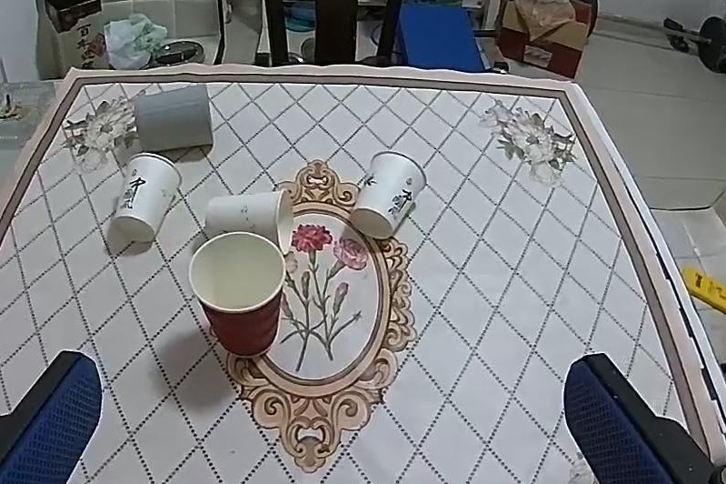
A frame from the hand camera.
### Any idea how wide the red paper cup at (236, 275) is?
7.9 centimeters

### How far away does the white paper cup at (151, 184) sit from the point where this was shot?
64.8 centimeters

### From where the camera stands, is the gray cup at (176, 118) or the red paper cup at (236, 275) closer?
the red paper cup

